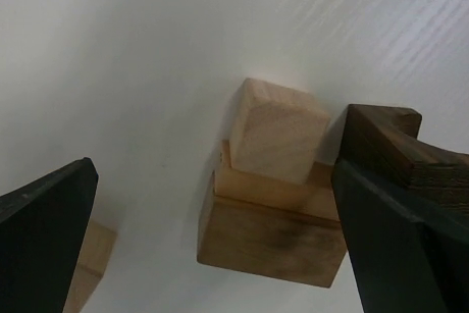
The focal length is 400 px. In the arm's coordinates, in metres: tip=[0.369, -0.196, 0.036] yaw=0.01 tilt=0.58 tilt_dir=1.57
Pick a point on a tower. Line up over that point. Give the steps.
Tower: at (272, 202)
Going straight down, the gripper lands at: (213, 148)
Error right in the picture ≈ 0.024 m
Error up in the picture ≈ -0.016 m
Picture right, in the arm's axes = (cos(yaw), sin(yaw)) = (cos(0.01), sin(0.01)) = (1.000, 0.010)
Picture up, in the arm's axes = (-sin(yaw), cos(yaw)) = (-0.010, 1.000)
Move = error right × picture right + error up × picture up = 0.024 × (1.000, 0.010) + (-0.016) × (-0.010, 1.000) = (0.024, -0.016) m
New position = tip + move = (0.369, -0.196) + (0.024, -0.016) = (0.393, -0.212) m
Length of the move = √(0.024² + (-0.016)²) = 0.029 m
Lined up before moving (within 0.02 m)? 0.029 ≥ 0.02, so no
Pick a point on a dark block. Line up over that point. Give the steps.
Dark block: at (415, 156)
Going straight down, the gripper lands at: (213, 148)
Error right in the picture ≈ 0.063 m
Error up in the picture ≈ 0.014 m
Picture right, in the arm's axes = (cos(yaw), sin(yaw)) = (cos(0.01), sin(0.01)) = (1.000, 0.010)
Picture up, in the arm's axes = (-sin(yaw), cos(yaw)) = (-0.010, 1.000)
Move = error right × picture right + error up × picture up = 0.063 × (1.000, 0.010) + 0.014 × (-0.010, 1.000) = (0.063, 0.015) m
New position = tip + move = (0.369, -0.196) + (0.063, 0.015) = (0.432, -0.181) m
Length of the move = √(0.063² + 0.015²) = 0.065 m
Lined up before moving (within 0.02 m)? 0.065 ≥ 0.02, so no
